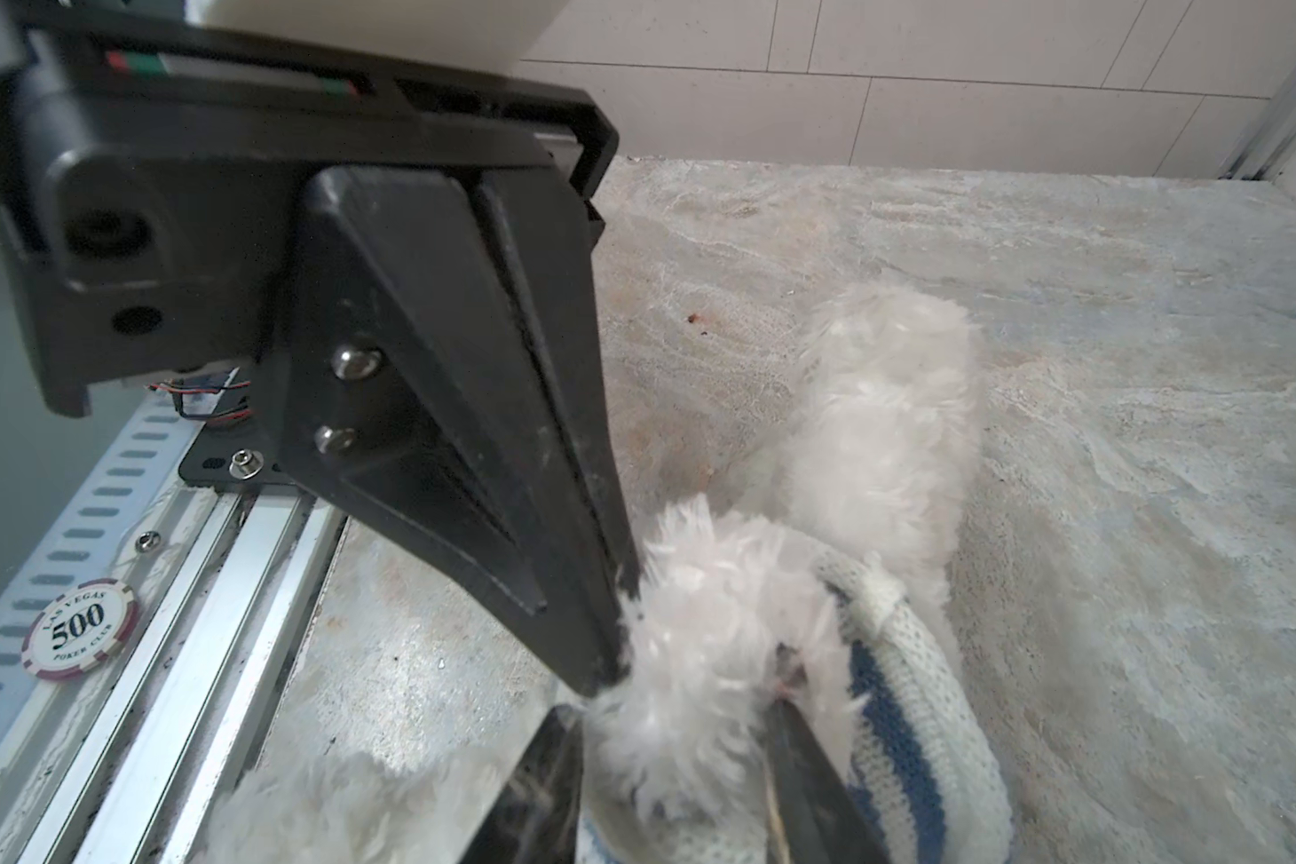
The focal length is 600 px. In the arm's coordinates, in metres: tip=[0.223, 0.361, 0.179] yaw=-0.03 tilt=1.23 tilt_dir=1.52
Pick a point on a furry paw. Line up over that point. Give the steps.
Furry paw: pixel (714, 607)
Spot straight below the gripper: (651, 741)
Offset right in the image ≈ 0.009 m
Offset up in the image ≈ 0.012 m
Image right, in the arm's axes = (cos(yaw), sin(yaw)) = (cos(-0.03), sin(-0.03)) = (1.000, -0.030)
Image up, in the arm's axes = (-sin(yaw), cos(yaw)) = (0.030, 1.000)
Move = offset right × image right + offset up × image up = 0.009 × (1.000, -0.030) + 0.012 × (0.030, 1.000) = (0.009, 0.012) m
New position = tip + move = (0.223, 0.361) + (0.009, 0.012) = (0.232, 0.373) m
Length of the move = √(0.009² + 0.012²) = 0.015 m
Lined up to begin with (within 0.02 m)? 0.015 < 0.02, so yes
